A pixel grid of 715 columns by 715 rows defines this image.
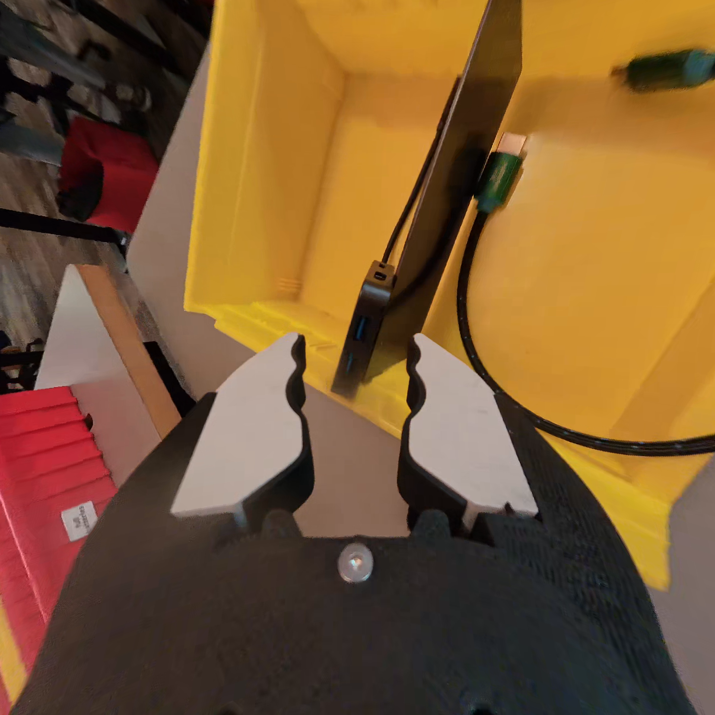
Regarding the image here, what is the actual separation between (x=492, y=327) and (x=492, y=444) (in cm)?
15.0

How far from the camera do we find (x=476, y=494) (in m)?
0.064

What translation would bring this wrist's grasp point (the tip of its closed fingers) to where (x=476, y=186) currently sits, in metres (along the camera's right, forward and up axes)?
(0.077, 0.049, 0.101)

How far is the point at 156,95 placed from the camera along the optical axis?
1.480 meters

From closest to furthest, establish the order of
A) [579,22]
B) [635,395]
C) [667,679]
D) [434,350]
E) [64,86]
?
[667,679] < [434,350] < [579,22] < [635,395] < [64,86]

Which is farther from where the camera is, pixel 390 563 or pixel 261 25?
pixel 261 25

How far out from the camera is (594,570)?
0.053 metres

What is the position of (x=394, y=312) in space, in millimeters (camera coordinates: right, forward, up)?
(20, 160, 24)

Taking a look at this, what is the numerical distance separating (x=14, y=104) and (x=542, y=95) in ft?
12.293

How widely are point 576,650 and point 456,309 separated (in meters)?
0.195

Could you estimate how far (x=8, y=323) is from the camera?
10.756 feet

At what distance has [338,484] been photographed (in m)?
0.301

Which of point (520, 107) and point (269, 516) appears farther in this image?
point (520, 107)

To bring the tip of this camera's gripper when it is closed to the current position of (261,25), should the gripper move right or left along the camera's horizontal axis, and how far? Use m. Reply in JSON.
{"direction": "left", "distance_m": 0.056}

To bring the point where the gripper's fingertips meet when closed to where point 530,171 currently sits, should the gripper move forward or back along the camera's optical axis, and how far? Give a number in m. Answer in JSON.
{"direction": "forward", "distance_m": 0.039}

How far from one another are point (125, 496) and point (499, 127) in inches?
10.05

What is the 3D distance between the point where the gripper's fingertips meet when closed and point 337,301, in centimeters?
13.1

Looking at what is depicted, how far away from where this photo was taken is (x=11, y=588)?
1.489ft

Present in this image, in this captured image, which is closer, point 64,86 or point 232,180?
point 232,180

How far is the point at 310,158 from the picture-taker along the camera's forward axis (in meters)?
0.239

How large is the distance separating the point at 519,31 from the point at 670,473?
22.3 centimetres

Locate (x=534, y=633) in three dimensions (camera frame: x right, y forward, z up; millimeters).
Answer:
(25, 43, -39)

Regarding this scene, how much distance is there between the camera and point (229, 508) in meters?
0.062

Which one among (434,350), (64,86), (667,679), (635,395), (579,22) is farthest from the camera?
(64,86)

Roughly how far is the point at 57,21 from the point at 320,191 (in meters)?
3.128

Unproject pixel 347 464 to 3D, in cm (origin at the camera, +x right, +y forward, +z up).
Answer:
(-1.0, 29.2, -10.5)

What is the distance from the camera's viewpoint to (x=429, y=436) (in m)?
0.078
